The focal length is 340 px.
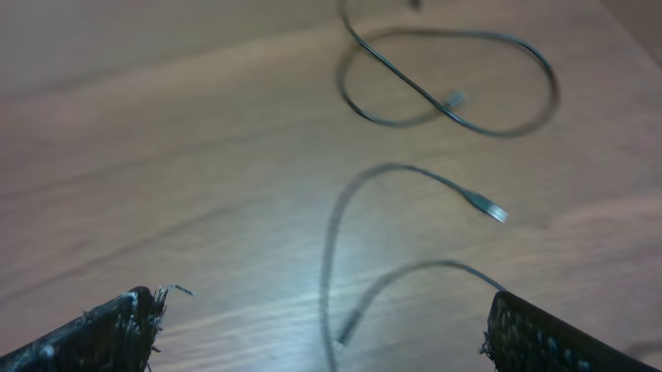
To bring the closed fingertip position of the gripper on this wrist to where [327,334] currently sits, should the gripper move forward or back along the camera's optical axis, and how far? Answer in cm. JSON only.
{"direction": "forward", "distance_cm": 24.0}

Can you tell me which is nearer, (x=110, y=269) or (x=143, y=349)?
(x=143, y=349)

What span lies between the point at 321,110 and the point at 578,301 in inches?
14.07

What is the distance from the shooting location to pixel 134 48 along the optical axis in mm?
498

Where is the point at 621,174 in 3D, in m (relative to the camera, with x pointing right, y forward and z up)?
(0.342, 0.388, 0.012)

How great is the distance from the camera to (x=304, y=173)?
16.11 inches

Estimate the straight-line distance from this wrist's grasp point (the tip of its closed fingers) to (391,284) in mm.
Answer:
275

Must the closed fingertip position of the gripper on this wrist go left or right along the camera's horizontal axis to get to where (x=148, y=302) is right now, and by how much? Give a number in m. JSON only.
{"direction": "left", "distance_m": 0.047}

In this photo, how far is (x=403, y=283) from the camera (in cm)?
35.1

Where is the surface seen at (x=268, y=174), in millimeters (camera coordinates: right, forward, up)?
(-73, 411, 13)

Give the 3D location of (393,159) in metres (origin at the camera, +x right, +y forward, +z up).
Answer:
(0.080, 0.410, 0.030)

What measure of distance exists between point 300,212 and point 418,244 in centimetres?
13.7

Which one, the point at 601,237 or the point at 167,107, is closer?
the point at 601,237

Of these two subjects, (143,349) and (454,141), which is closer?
(143,349)

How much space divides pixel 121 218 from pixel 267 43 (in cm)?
31.2

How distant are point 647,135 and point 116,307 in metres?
0.555

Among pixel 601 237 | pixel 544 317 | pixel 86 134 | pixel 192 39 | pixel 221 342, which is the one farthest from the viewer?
pixel 192 39

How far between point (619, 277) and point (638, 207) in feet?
0.293

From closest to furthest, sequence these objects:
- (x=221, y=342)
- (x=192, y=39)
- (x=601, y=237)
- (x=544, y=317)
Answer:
(x=544, y=317), (x=221, y=342), (x=601, y=237), (x=192, y=39)

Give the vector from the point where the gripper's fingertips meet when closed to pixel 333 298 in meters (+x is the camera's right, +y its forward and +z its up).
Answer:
(0.006, 0.255, -0.084)

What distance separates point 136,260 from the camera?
37.6 centimetres

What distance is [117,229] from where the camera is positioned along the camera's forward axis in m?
0.392

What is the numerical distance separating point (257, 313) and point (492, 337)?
294 mm

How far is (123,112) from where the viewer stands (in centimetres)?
46.1

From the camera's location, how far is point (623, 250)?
1.160 feet

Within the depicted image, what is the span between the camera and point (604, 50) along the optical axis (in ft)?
1.520

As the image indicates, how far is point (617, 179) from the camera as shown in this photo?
38.6 cm
